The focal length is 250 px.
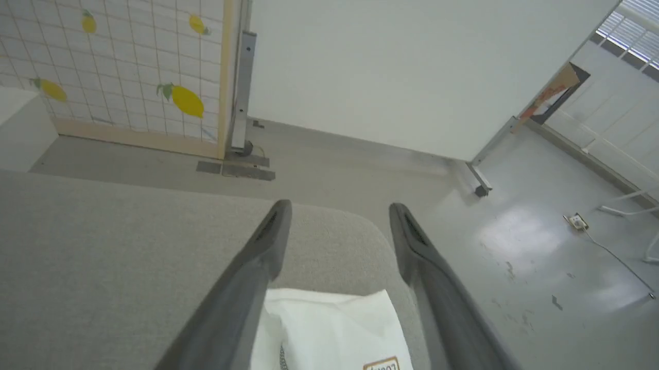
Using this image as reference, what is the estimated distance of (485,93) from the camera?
1.031m

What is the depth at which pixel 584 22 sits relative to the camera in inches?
33.68

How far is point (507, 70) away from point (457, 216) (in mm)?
620

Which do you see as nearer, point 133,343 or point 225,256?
point 133,343

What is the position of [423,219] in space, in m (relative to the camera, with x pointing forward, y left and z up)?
(1.033, -0.381, -0.147)

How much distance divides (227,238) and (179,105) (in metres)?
0.575

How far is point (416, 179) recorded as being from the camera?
1204mm

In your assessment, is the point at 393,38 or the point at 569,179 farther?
the point at 569,179

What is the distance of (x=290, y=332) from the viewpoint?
219 millimetres

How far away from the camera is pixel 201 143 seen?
0.813 m

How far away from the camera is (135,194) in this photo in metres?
0.318

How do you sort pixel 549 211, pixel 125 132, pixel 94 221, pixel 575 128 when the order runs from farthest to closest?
pixel 575 128 > pixel 549 211 > pixel 125 132 > pixel 94 221

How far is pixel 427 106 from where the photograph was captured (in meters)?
1.041

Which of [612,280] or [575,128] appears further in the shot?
[575,128]

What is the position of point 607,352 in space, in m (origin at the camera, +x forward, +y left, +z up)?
(0.844, -1.004, -0.616)

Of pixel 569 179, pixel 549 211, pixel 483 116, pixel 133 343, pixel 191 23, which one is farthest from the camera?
pixel 569 179

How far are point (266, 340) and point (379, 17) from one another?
0.890 m

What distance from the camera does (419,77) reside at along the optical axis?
3.107 ft

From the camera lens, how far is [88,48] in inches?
22.60

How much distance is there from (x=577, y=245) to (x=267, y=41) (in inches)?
68.24

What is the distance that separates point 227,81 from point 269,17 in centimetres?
24.7

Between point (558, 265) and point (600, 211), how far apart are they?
3.285 ft

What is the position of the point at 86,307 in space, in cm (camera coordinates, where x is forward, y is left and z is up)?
(21.7, 22.0, -11.3)
